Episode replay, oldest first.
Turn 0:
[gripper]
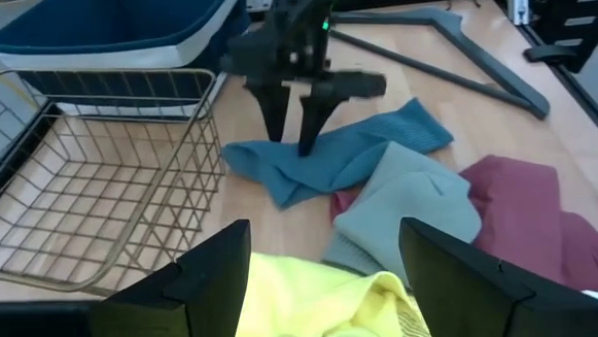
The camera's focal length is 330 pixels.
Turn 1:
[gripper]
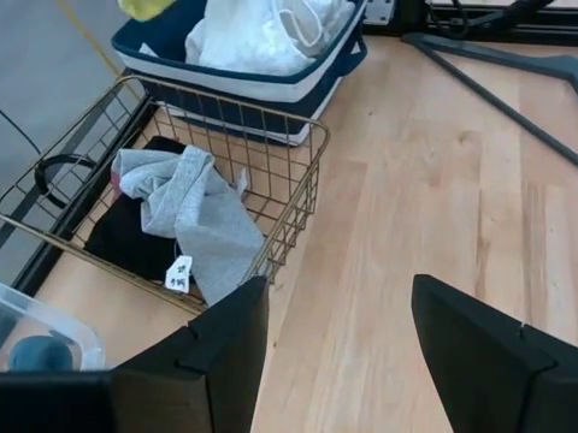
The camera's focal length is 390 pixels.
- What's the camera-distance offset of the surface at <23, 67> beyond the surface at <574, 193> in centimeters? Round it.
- about 189 cm
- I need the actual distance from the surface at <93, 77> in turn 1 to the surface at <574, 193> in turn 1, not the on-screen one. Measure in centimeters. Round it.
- about 237 cm
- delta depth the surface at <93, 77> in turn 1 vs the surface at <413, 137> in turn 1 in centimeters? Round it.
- about 166 cm
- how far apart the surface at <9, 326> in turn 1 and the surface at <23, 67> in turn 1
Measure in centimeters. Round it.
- about 248 cm
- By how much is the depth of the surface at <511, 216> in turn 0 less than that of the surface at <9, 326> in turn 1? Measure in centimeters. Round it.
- 16 cm
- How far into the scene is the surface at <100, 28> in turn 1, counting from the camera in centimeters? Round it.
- about 248 cm
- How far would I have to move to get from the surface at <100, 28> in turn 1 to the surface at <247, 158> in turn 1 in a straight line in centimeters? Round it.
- about 250 cm
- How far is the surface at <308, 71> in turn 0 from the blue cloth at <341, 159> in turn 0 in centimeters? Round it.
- about 10 cm
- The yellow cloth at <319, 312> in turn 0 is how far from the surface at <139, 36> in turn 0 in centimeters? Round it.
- about 63 cm
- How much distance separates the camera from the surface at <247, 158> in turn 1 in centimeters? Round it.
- about 54 cm
